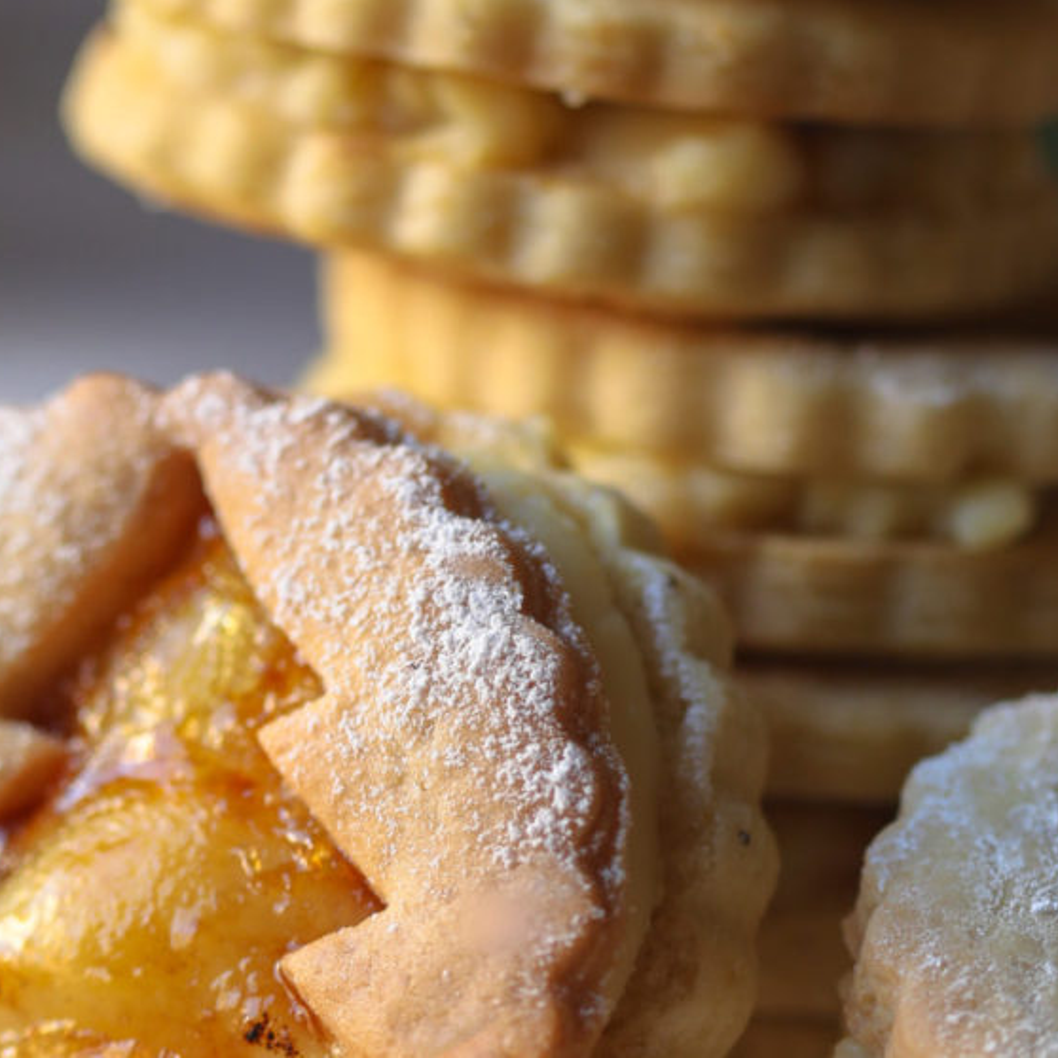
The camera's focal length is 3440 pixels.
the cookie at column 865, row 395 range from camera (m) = 0.203
